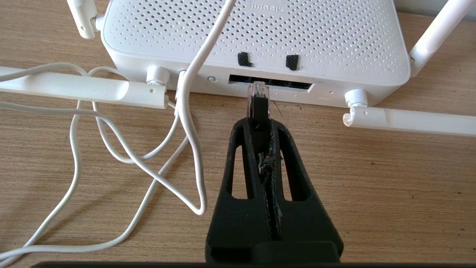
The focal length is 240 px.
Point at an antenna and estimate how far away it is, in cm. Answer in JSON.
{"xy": [435, 34], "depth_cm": 16.7}
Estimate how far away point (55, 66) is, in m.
0.15
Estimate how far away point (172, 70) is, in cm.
16.0
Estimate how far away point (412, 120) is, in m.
0.17
